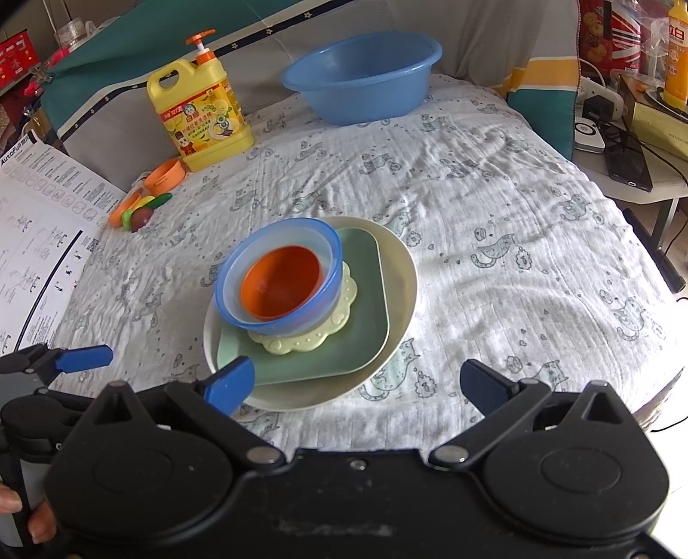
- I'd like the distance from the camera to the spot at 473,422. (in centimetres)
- approx. 16.5 centimeters
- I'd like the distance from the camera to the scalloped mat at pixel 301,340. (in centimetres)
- approx. 22.9 centimeters
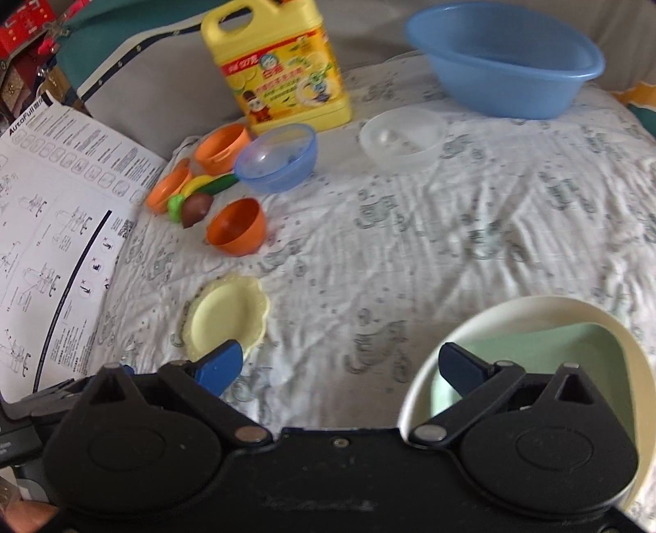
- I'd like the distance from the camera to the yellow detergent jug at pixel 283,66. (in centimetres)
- approx. 30.9 centimeters
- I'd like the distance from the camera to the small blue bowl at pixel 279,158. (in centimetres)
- approx. 36.2 centimeters
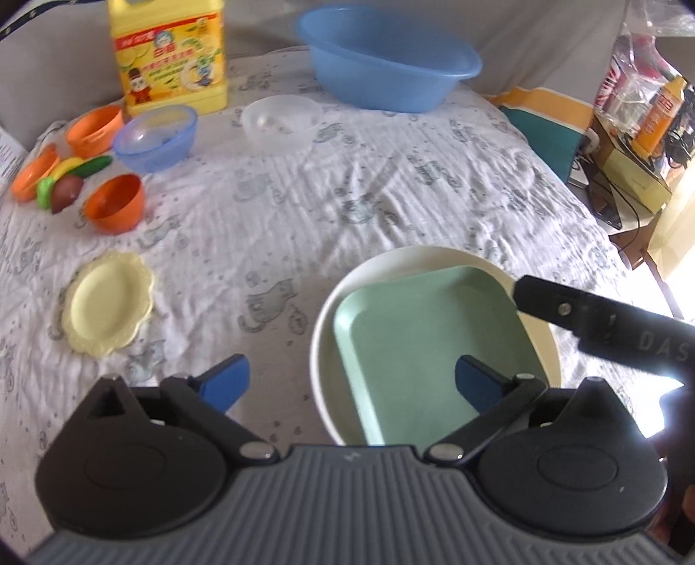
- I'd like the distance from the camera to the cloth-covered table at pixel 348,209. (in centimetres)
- approx. 29.2 centimeters
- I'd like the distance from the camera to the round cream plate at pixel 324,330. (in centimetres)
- approx. 20.6 centimeters
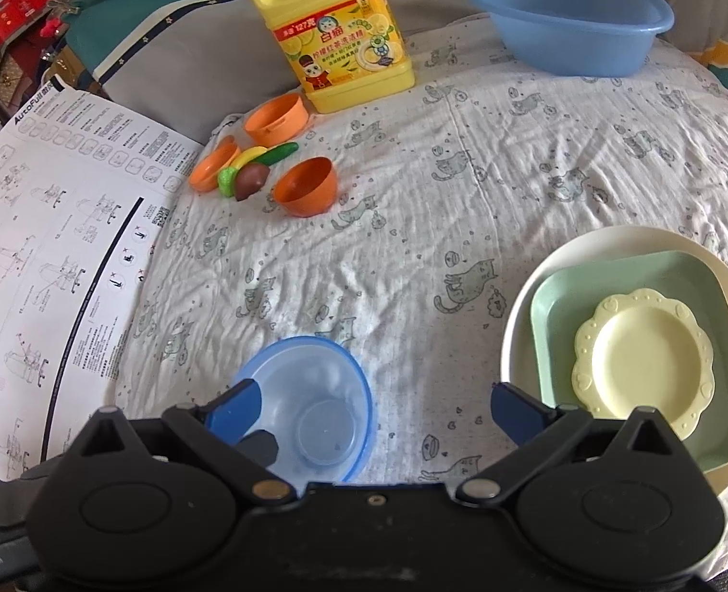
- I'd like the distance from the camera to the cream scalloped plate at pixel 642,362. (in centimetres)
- approx. 15.7 centimeters
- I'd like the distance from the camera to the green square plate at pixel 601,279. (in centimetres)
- approx. 18.8 centimeters
